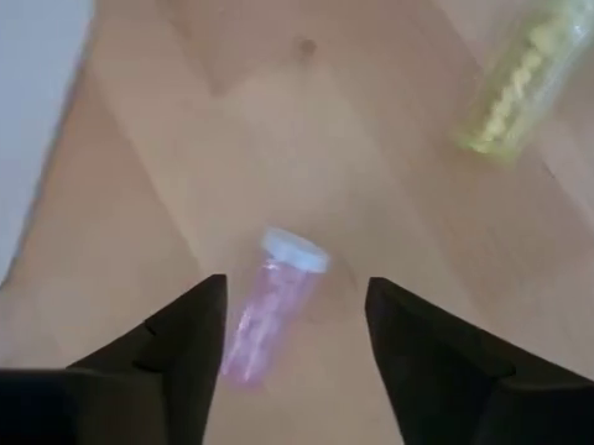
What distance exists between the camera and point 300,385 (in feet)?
0.565

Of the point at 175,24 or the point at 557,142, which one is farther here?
the point at 175,24

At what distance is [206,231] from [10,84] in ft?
0.338

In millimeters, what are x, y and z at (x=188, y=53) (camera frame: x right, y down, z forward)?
(-50, -77, 180)

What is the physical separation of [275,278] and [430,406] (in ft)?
0.342

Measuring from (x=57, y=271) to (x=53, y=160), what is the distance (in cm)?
5.7

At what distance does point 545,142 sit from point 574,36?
3.5 cm

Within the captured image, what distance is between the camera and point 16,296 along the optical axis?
19.9 centimetres

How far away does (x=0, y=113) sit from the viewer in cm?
15.9

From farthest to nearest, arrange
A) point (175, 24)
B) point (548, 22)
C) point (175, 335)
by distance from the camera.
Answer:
point (175, 24), point (548, 22), point (175, 335)

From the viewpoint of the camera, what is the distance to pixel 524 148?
0.513ft

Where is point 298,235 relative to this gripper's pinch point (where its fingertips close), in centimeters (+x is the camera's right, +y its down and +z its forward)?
(0.0, -1.5, 6.2)

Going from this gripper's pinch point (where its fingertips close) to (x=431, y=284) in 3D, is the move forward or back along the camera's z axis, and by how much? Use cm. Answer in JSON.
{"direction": "forward", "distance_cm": 5.3}

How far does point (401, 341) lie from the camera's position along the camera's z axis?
0.282ft

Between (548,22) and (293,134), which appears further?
(293,134)

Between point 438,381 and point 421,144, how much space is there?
0.110m

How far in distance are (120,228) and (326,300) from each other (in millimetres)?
104

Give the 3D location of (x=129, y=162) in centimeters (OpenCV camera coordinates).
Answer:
(-8.1, -2.9, 18.6)

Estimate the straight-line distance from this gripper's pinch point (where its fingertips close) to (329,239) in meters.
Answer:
0.063

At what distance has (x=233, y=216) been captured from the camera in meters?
0.177

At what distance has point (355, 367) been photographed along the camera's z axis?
6.62 inches

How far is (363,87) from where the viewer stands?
0.167 meters

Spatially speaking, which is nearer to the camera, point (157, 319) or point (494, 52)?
point (157, 319)

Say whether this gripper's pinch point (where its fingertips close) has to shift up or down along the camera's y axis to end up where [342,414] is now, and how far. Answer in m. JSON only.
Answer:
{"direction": "down", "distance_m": 0.061}

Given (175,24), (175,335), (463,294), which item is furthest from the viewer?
(175,24)

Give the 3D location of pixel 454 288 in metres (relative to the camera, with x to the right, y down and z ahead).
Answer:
(0.061, 0.026, 0.161)

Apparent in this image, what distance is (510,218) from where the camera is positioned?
157 millimetres
